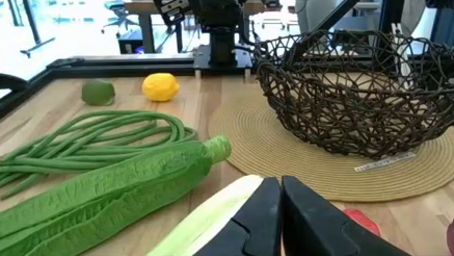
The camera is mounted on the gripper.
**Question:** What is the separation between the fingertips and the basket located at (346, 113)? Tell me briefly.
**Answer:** It's 30.7 cm.

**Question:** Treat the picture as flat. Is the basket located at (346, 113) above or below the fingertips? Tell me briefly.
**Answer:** In the picture, the basket located at (346, 113) is above the fingertips.

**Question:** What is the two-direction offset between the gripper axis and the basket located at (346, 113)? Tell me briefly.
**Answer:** Go 10.5 cm to the right and 5.7 cm down.

